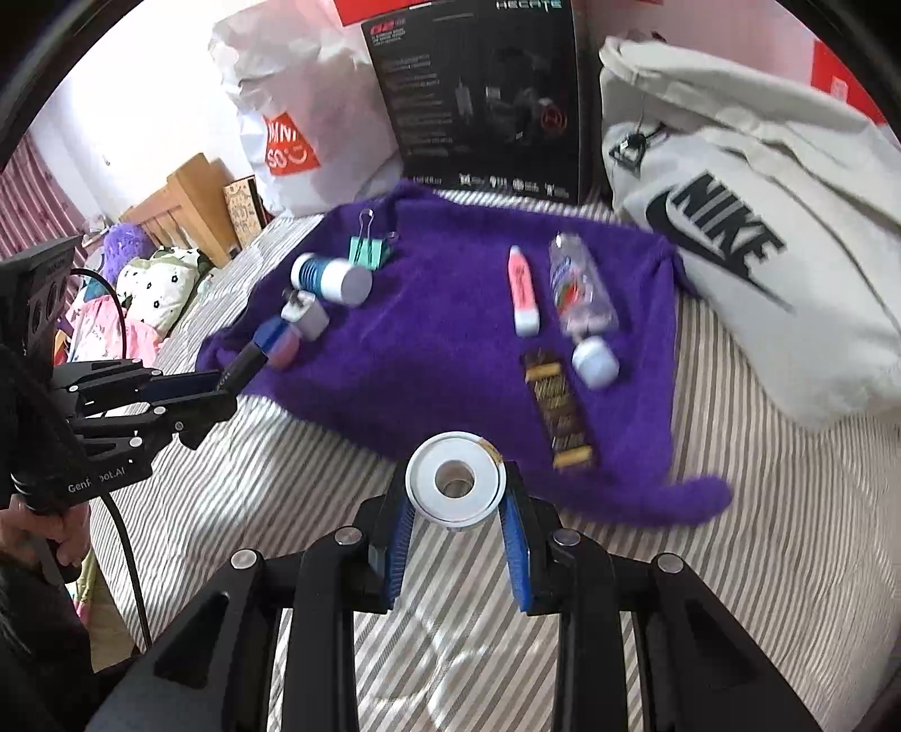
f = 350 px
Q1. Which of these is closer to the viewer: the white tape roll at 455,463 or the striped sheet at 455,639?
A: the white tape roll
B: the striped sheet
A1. A

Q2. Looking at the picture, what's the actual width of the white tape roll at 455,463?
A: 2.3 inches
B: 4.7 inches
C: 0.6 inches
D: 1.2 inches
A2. D

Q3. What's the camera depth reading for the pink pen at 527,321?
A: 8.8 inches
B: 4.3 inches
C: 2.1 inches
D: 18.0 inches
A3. A

